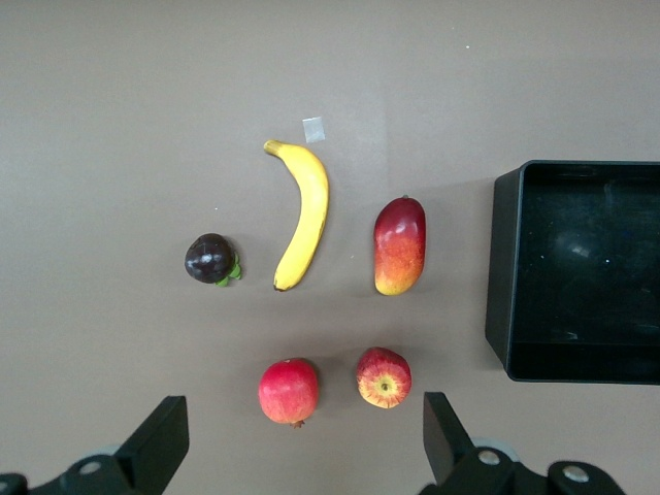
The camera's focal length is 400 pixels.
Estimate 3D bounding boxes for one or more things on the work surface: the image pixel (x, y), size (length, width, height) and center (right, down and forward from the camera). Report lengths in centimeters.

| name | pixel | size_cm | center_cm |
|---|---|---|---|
| red apple | [384, 376] | [6.5, 6.1, 6.8] | [6.6, 15.6, 50.8] |
| yellow banana | [309, 174] | [18.7, 7.6, 3.4] | [-3.9, -4.0, 50.7] |

